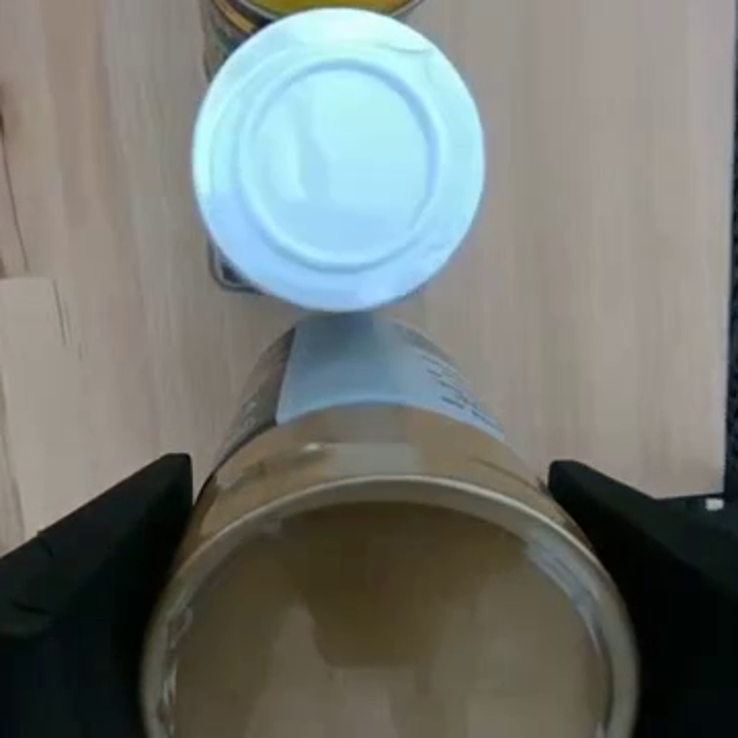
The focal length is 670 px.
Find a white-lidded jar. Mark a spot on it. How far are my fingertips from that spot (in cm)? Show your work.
Where the fingertips would meet: pixel (376, 488), depth: about 10.9 cm
White-lidded jar: pixel (339, 158), depth: about 10.1 cm
Forward = object depth - fingertip depth = 10.1 - 10.9 = -0.8 cm
Right of the fingertips: about -0.6 cm
Down from the fingertips: about -5.1 cm
Distance = sqrt(forward^2 + right^2 + down^2) = sqrt((-0.8)^2 + (-0.6)^2 + (-5.1)^2) = 5.2 cm
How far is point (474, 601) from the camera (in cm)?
7.6
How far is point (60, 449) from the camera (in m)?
0.36
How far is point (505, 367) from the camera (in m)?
0.22
